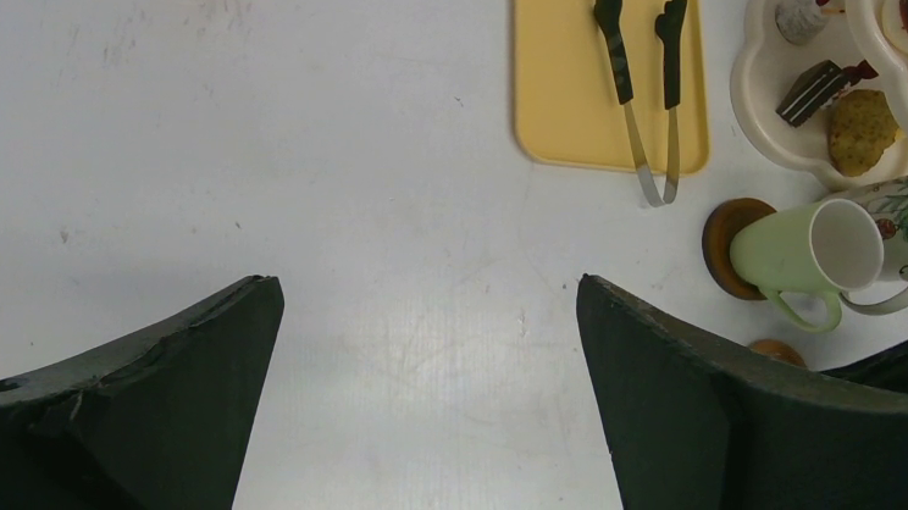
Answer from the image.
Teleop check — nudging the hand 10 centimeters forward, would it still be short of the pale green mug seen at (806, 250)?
Yes.
